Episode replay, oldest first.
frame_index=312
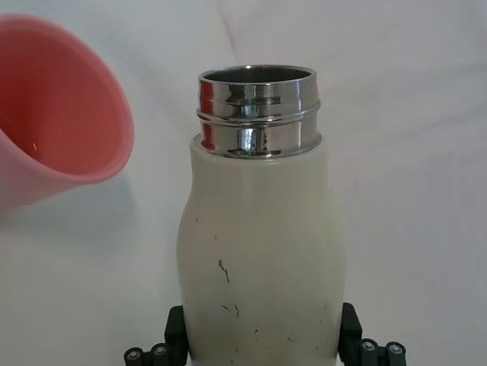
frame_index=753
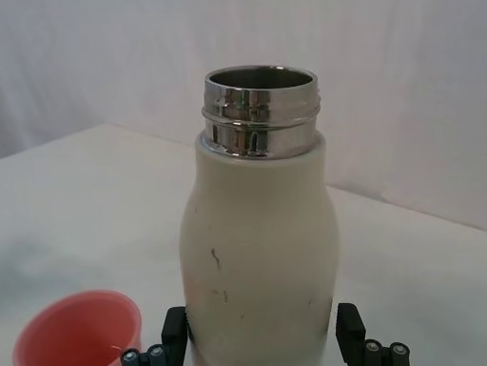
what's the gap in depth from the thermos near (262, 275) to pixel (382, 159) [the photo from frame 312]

328 mm.

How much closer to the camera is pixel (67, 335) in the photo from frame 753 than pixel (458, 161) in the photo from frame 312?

175 mm.

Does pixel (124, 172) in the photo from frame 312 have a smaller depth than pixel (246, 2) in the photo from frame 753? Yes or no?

Yes.

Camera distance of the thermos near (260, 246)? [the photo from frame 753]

122 mm.

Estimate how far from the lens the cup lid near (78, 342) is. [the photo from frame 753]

242 mm.

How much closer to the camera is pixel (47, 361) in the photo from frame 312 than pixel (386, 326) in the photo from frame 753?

127 mm.

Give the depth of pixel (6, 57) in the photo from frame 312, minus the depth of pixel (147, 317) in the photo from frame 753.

-178 mm.

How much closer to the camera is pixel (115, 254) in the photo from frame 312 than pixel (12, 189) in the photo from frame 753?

317 mm.

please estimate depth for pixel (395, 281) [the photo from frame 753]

361 mm.

